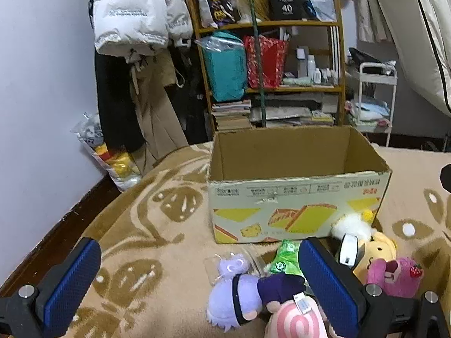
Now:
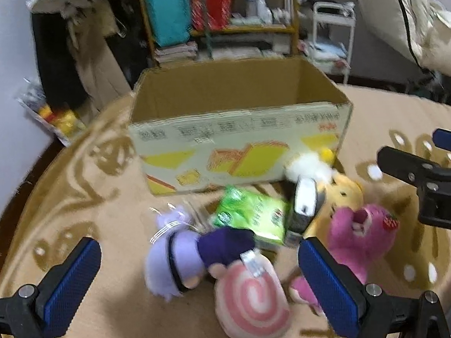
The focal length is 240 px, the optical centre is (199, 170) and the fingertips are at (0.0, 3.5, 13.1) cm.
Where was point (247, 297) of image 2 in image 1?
[295, 329]
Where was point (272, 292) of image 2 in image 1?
[315, 326]
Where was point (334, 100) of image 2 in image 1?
[377, 169]
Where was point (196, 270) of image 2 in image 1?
[255, 306]
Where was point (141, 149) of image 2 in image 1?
[215, 203]
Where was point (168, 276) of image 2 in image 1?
[230, 309]
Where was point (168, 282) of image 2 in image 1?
[228, 315]
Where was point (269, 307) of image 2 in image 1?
out of view
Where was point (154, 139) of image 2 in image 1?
[227, 196]
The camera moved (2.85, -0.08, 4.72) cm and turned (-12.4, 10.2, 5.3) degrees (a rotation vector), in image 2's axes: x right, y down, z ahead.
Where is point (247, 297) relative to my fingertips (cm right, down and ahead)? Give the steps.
In image 1: (295, 329)
Lens distortion: too large to triangulate
Depth ≈ 16.5 cm
Right of the camera ≈ 3.7 cm
Down from the camera ≈ 9.8 cm
From the fingertips = (right, down, depth) - fingertips = (3.7, 9.8, 16.5) - (0.0, 3.5, 13.1) = (3.7, 6.3, 3.4) cm
If I closed now, would that point be between the fingertips? no
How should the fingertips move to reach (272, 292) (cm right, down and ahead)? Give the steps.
In image 1: (315, 326)
Lens distortion: too large to triangulate
Depth ≈ 16.8 cm
Right of the camera ≈ 5.8 cm
Down from the camera ≈ 9.7 cm
From the fingertips = (right, down, depth) - fingertips = (5.8, 9.7, 16.8) - (0.0, 3.5, 13.1) = (5.8, 6.2, 3.7) cm
If I closed now, would that point be between the fingertips? no
